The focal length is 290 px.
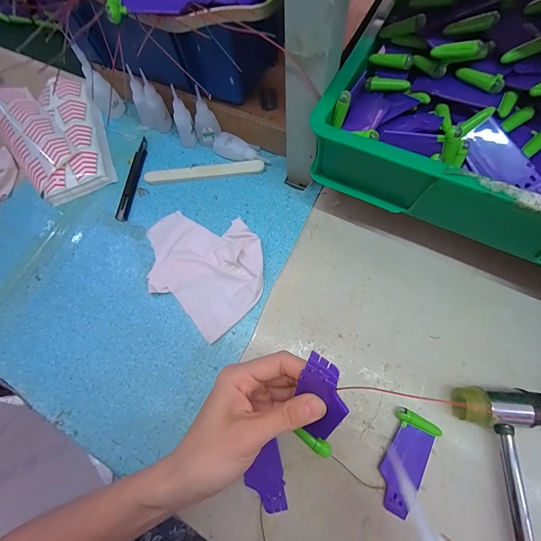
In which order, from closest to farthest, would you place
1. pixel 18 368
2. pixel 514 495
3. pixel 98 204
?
pixel 514 495, pixel 18 368, pixel 98 204

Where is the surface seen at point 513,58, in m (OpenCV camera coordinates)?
(0.215, -0.188, 0.253)

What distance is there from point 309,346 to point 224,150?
0.985ft

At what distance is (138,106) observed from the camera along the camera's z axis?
43.5 cm

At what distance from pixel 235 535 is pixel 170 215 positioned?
0.372 metres

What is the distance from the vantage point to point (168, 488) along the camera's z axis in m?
0.186

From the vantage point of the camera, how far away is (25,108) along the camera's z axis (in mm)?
448

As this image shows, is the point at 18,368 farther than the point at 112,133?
No

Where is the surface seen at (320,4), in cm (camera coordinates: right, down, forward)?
(3.7, -19.6, 21.1)

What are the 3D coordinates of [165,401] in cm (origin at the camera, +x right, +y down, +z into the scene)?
(-11.7, 14.6, 31.9)

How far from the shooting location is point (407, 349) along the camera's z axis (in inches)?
12.68

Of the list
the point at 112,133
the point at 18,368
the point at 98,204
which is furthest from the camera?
the point at 112,133

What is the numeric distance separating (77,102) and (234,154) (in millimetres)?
271

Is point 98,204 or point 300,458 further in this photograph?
point 98,204

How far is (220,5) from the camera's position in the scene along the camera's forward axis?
0.841 ft

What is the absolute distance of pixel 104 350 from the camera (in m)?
0.344

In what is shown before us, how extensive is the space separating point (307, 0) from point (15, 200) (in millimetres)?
472

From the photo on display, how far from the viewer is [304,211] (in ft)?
1.288

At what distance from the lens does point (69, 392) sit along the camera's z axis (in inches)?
12.95

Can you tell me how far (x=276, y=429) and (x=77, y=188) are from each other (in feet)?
1.399

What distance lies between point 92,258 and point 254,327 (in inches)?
9.51

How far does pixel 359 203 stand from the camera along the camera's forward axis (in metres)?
0.387

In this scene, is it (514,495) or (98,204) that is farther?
(98,204)
